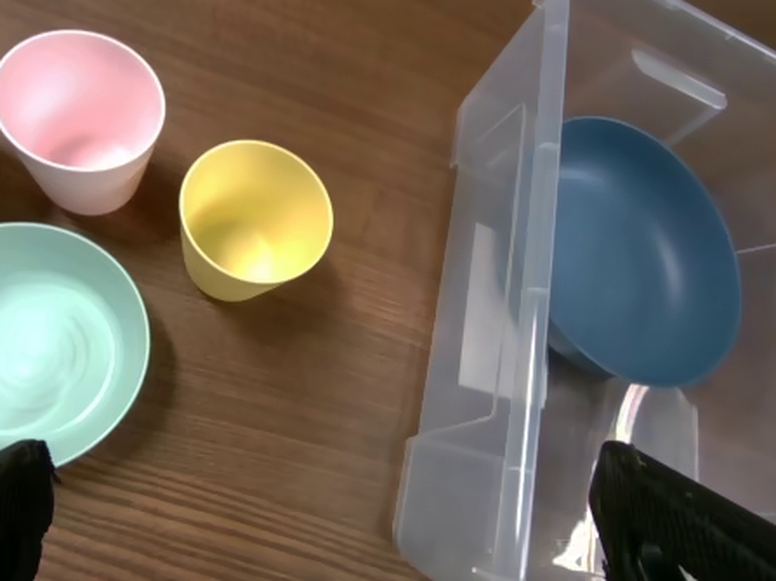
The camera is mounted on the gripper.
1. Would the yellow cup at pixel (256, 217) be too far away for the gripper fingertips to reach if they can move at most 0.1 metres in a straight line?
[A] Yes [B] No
[A]
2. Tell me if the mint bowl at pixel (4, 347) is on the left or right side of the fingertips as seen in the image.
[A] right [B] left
[B]
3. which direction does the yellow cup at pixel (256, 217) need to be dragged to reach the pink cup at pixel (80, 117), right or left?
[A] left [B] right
[A]
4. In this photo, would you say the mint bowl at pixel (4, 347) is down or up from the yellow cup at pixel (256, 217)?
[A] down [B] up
[A]
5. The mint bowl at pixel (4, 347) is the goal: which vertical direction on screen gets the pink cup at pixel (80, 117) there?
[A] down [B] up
[A]
